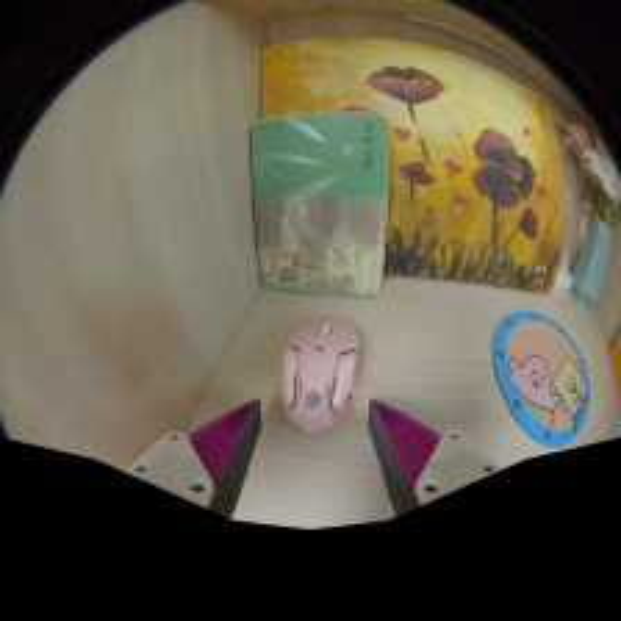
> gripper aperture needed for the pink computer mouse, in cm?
Just about 5.7 cm.
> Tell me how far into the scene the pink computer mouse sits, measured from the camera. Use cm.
18.3 cm or so.
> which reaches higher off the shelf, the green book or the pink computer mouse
It's the green book.
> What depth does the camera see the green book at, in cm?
Depth: 25.6 cm.
